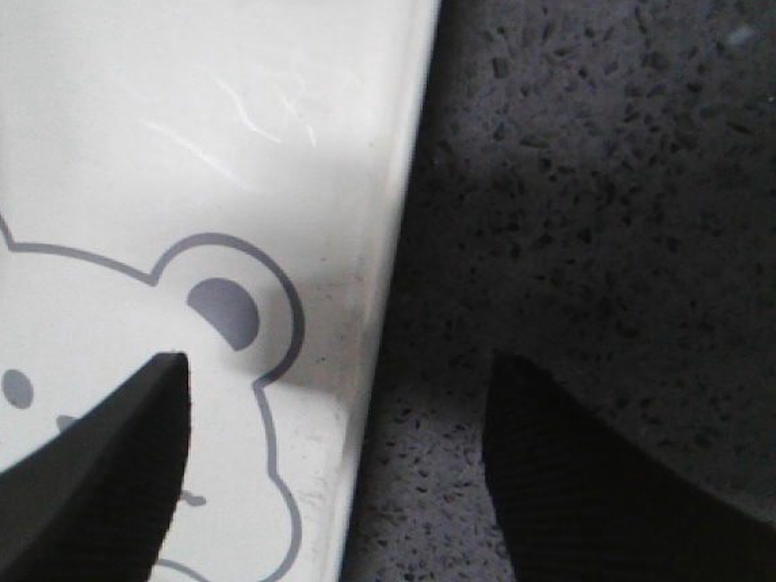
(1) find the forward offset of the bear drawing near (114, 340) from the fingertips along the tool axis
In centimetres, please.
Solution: The approach-axis offset between the TCP and the bear drawing near (114, 340) is 3.5cm.
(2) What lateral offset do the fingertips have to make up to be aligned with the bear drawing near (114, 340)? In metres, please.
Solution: With respect to the gripper tips, the lateral displacement of the bear drawing near (114, 340) is 0.052m to the left.
